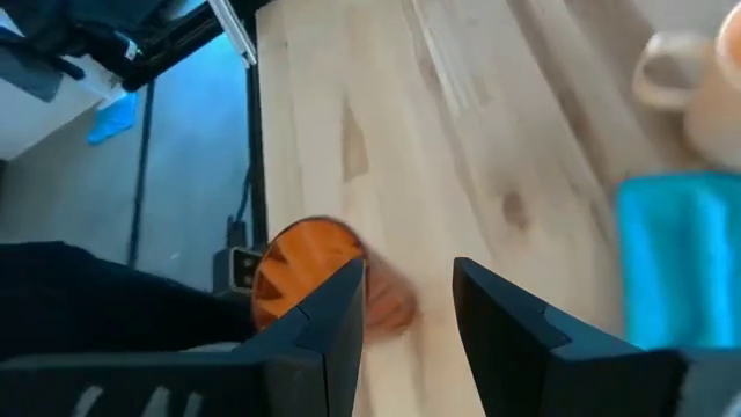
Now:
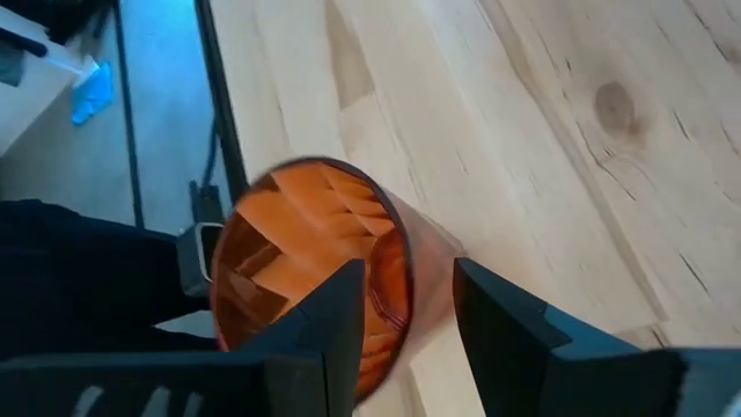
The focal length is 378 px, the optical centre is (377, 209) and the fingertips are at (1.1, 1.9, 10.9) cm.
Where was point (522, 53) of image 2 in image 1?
[464, 162]
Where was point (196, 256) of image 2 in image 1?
[227, 270]
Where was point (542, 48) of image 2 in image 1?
[476, 161]
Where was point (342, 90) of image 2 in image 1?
[346, 167]
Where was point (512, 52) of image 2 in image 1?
[458, 161]
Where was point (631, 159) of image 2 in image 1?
[518, 243]
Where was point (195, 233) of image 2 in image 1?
[229, 254]
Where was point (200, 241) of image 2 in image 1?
[232, 260]
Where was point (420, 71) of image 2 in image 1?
[400, 164]
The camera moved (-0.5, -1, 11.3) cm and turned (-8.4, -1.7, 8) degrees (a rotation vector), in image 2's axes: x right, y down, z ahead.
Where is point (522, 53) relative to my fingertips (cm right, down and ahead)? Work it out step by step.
Same point in image 1: (464, 162)
Lens distortion: small
With the camera's turn undone = (464, 162) rotated by (8.4, 1.7, -8) degrees = (467, 91)
Disparity in x = 467 - 522 = -55 px
Pixels from centre = 467 - 377 = 90 px
Depth = (focal length × move right - pixels from centre × move ahead) / disparity = (378 × (-0.5) - 90 × 11.3) / (-55) = (-189 - 1017) / (-55) = -1206 / (-55) = 21.9 cm
Right of the camera = (x - centre x) × depth / focal length = (522 - 377) × 21.9 / 378 = 8.4 cm
Down from the camera = (y - centre y) × depth / focal length = (53 - 209) × 21.9 / 378 = -9.0 cm
From the fingertips = (right, down, depth) - fingertips = (8.4, -9.0, 21.9) - (1.1, 1.9, 10.9) = (7.3, -10.9, 11.0) cm
Between the fingers? no
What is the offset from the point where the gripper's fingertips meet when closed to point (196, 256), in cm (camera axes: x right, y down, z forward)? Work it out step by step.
Same point in image 1: (227, 270)
Lens distortion: small
With the camera's turn undone = (227, 270) rotated by (8.4, 1.7, -8) degrees = (248, 233)
Disparity in x = 248 - 196 = 52 px
Pixels from centre = 248 - 377 = -129 px
Depth = (focal length × move right - pixels from centre × move ahead) / disparity = (378 × (-0.5) - (-129) × 11.3) / 52 = (-189 - (-1457.7)) / 52 = 1268.7 / 52 = 24.4 cm
Right of the camera = (x - centre x) × depth / focal length = (196 - 377) × 24.4 / 378 = -11.7 cm
Down from the camera = (y - centre y) × depth / focal length = (256 - 209) × 24.4 / 378 = 3.0 cm
From the fingertips = (right, down, depth) - fingertips = (-11.7, 3.0, 24.4) - (1.1, 1.9, 10.9) = (-12.8, 1.1, 13.5) cm
Between the fingers? no
